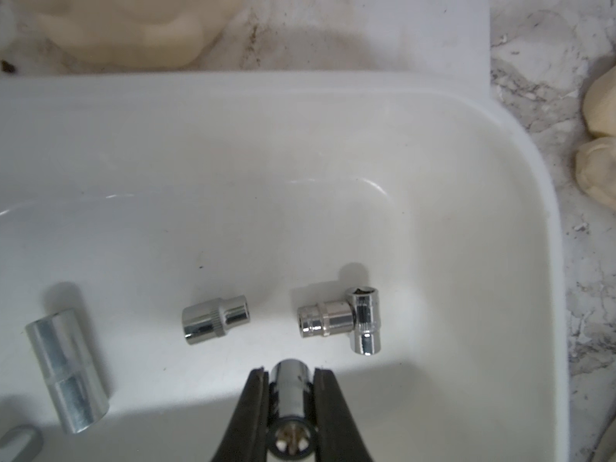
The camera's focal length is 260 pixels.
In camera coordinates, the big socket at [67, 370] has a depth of 10.2 centimetres.
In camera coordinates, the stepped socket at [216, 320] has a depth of 11.5 centimetres.
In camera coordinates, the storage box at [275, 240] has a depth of 13.1 centimetres.
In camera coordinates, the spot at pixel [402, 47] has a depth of 13.3 centimetres.
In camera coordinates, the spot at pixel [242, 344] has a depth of 13.1 centimetres.
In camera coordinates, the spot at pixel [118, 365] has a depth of 11.7 centimetres.
